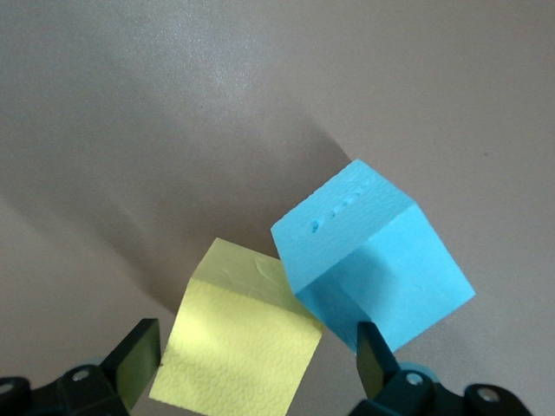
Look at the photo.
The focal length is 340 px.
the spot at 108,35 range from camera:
17.7 cm
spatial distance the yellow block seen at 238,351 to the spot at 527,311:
19.4 cm
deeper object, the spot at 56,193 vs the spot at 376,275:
The spot at 56,193
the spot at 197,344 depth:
14.1 cm
